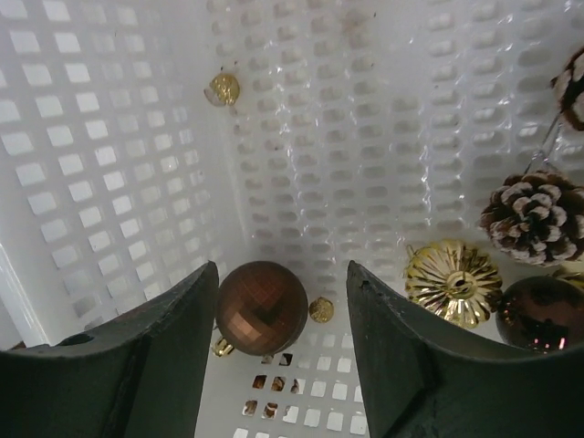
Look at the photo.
> Give three numbers, x, y, z, in cm: the position of the brown pine cone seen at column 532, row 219 relative to the camera, with axes x right, y down, z forward.
(8.3, -0.1, 12.2)
> If the gripper's fingertips are the origin and the axes are the camera's (x right, y down, z forward), what are the glittery gold bauble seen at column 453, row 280's coordinates in cm?
(7.2, 0.5, 0.3)
